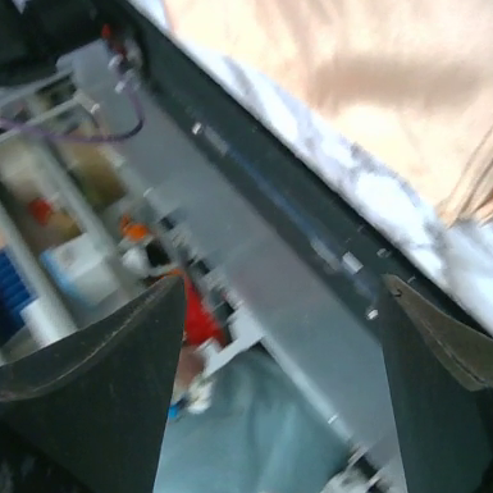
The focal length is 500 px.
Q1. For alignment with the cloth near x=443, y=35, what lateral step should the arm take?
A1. 59 millimetres right or so.

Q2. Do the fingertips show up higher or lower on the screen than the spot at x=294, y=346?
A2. In the frame, the fingertips appear higher than the spot at x=294, y=346.

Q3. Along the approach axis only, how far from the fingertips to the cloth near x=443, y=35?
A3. 87 millimetres.

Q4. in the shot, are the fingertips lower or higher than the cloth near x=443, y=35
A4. In the shot, the fingertips appear lower than the cloth near x=443, y=35.

